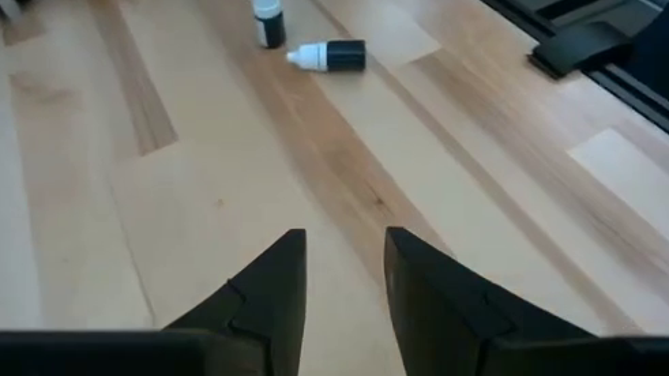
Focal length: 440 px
Compute the depth of the spot at pixel 575,53 in camera coordinates. Round it. Tell me briefly.

The spot at pixel 575,53 sits about 0.27 m away.

Need depth of the spot at pixel 424,226 from the camera. Round it. Tell me briefly.

The spot at pixel 424,226 sits about 0.22 m away.

Guess how far the spot at pixel 288,117 is from the lens. Round it. Tell me briefly.

Maybe 0.26 m.

Looking at this photo, what's the depth of the spot at pixel 596,307? Round it. Tell me briefly.

Maybe 0.19 m.

